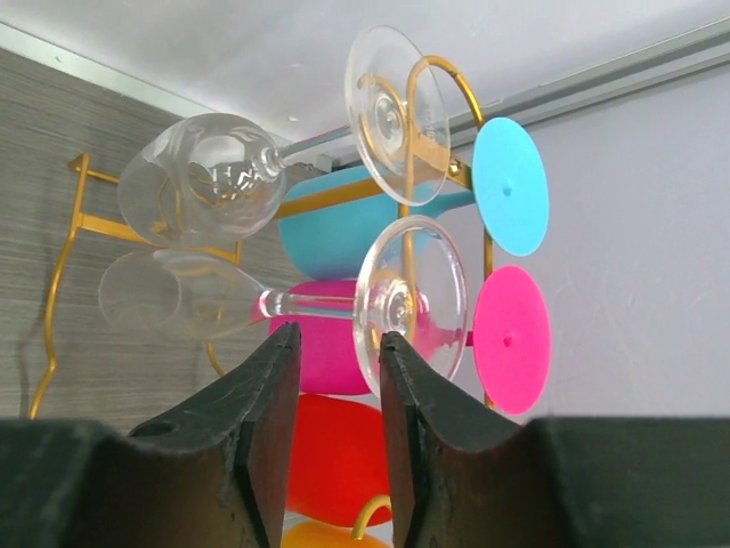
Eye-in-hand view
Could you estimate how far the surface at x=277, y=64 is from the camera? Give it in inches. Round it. 18 inches.
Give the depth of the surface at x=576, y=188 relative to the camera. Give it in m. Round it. 0.49 meters.
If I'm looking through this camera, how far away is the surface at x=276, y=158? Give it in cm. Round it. 25 centimeters.
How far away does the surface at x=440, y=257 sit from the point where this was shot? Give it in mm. 188 millimeters.
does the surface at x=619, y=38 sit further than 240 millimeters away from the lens Yep.
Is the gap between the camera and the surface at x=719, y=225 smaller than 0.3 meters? Nope.
